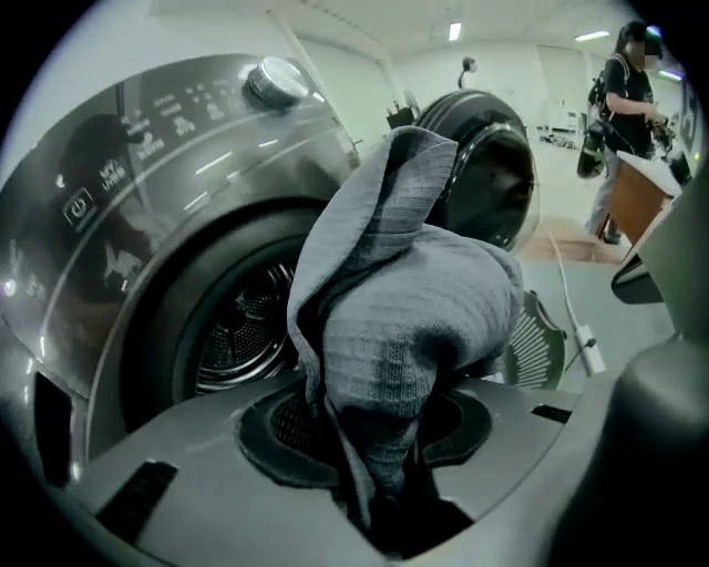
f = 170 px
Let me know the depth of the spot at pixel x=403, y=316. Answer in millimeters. 66 mm
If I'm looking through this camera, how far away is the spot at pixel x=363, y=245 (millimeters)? 74 mm
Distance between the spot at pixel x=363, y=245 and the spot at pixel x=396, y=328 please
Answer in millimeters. 39 mm
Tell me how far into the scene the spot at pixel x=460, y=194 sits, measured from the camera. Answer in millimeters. 213 mm
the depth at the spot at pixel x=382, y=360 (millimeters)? 65 mm
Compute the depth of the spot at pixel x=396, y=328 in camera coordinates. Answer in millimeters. 65 mm
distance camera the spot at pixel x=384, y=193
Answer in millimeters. 71 mm
